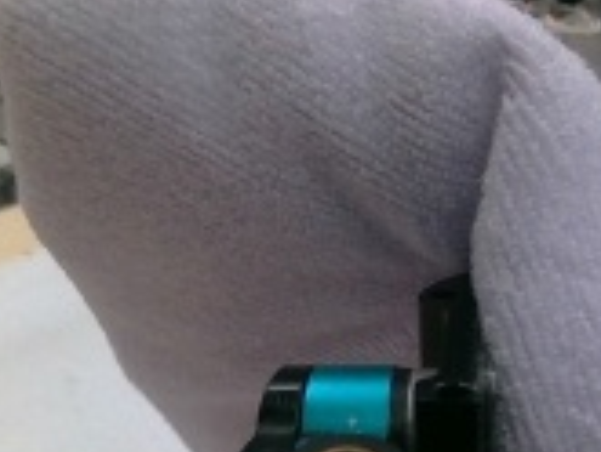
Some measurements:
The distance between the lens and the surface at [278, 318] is one hundred fourteen millimetres.
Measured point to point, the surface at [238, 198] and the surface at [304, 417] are thirty-one millimetres apart.
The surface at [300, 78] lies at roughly ninety-five millimetres from the camera.
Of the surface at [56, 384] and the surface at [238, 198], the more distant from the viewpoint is the surface at [56, 384].
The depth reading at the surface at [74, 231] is one hundred sixteen millimetres.
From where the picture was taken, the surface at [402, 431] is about seventy-nine millimetres away.
